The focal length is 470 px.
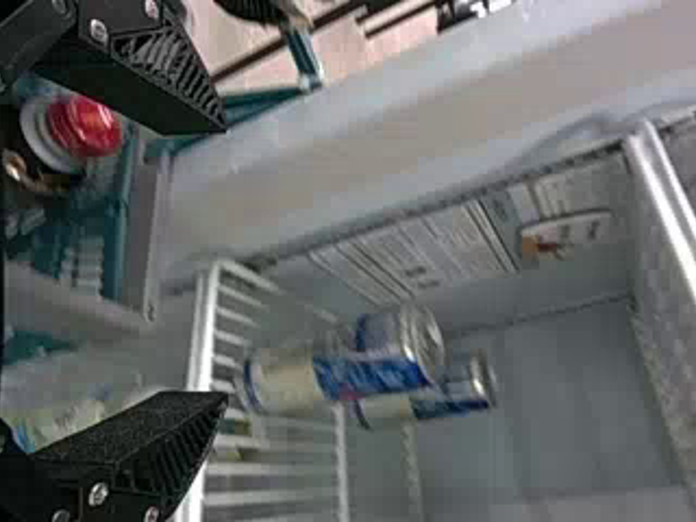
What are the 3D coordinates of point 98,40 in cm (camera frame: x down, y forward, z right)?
(-5.3, 12.0, -6.0)

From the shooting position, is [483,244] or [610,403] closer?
[483,244]

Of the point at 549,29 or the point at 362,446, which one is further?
the point at 362,446

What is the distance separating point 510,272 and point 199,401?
1.079ft

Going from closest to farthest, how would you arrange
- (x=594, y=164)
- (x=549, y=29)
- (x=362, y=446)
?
(x=549, y=29), (x=594, y=164), (x=362, y=446)

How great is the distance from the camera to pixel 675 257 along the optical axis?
0.19 metres

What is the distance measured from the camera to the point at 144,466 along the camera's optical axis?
12.4 cm

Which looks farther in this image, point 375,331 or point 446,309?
point 446,309

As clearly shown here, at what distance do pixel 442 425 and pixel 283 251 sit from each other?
32.5cm

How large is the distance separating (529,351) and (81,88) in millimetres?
518

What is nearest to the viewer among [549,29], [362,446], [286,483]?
[549,29]

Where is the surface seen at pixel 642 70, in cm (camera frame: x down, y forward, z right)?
(-9.5, 22.0, 14.7)

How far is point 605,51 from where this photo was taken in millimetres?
213

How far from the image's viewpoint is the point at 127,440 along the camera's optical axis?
0.13 meters

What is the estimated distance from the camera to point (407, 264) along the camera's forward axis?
39.7 cm

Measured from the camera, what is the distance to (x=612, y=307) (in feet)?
1.65

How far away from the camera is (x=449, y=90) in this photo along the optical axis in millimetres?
237

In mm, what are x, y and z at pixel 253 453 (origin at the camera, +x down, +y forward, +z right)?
(134, 336, -65)

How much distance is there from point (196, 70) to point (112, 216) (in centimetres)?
15.9

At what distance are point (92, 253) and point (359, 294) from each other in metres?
0.23

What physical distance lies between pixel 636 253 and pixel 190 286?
367 mm

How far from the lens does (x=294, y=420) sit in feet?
1.25

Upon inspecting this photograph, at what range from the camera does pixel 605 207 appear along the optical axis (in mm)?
325
